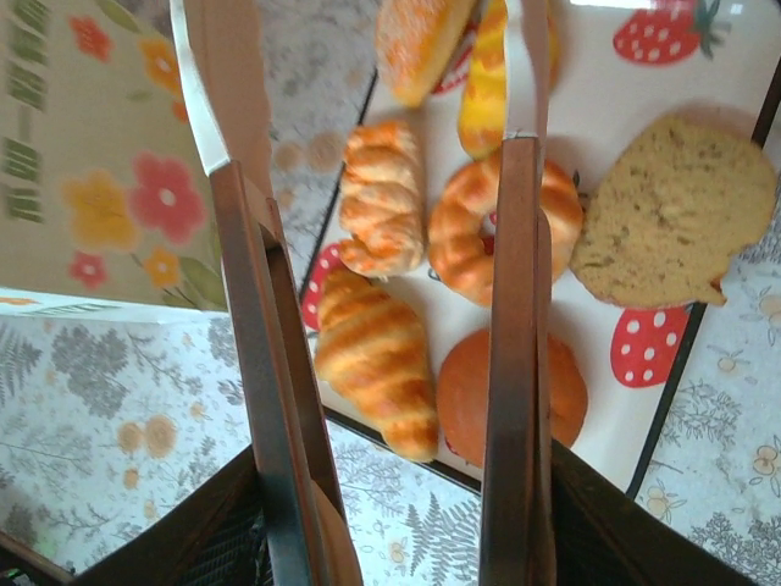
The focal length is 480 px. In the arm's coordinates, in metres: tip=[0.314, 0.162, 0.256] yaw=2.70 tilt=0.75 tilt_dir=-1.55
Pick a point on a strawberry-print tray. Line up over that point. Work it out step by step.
Strawberry-print tray: at (598, 99)
Spot straight below the gripper: (541, 404)
Error right in the picture ≈ 0.054 m
Error up in the picture ≈ 0.202 m
Picture right, in the arm's axes = (cos(yaw), sin(yaw)) = (cos(2.70), sin(2.70)) = (-0.904, 0.427)
Picture up, in the arm's axes = (-sin(yaw), cos(yaw)) = (-0.427, -0.904)
Move = error right × picture right + error up × picture up = 0.054 × (-0.904, 0.427) + 0.202 × (-0.427, -0.904) = (-0.135, -0.160) m
Target = tip + move = (0.314, 0.162) + (-0.135, -0.160) = (0.179, 0.002) m
Length of the move = √((-0.135)² + (-0.160)²) = 0.209 m
Lined up before moving (within 0.02 m)? 0.209 ≥ 0.02, so no
